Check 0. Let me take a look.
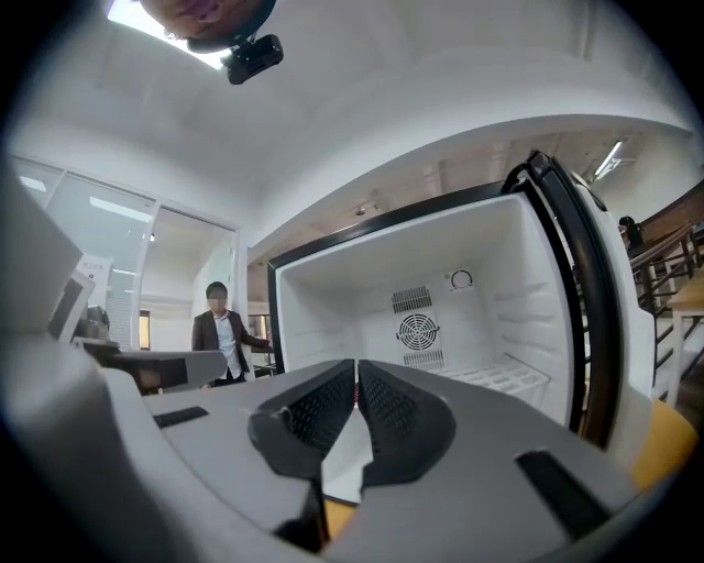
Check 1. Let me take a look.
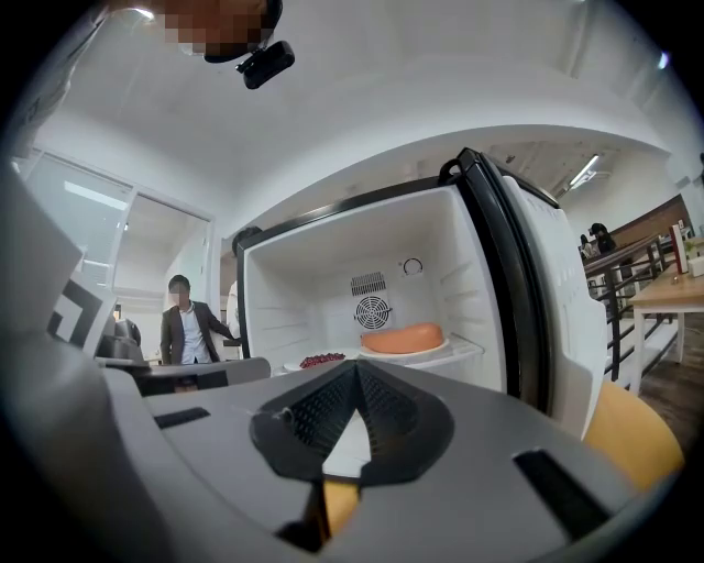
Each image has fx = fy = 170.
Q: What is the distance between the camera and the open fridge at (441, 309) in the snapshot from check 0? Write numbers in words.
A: Thirty-three centimetres.
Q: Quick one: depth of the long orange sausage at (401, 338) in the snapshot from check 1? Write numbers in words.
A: Twenty-five centimetres.
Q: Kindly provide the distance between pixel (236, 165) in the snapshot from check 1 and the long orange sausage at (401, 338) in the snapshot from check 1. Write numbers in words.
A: Three hundred two centimetres.
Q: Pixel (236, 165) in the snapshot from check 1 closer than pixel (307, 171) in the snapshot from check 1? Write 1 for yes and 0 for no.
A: 0
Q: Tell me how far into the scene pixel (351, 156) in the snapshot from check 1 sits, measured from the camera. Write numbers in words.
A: One hundred twelve centimetres.
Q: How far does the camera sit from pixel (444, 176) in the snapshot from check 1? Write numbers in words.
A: Nineteen centimetres.
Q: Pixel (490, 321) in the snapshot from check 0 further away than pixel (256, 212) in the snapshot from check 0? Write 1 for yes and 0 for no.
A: 0
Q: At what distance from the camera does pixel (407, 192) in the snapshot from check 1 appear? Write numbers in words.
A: Twenty-one centimetres.
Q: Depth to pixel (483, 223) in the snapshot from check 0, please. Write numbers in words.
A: Eighteen centimetres.
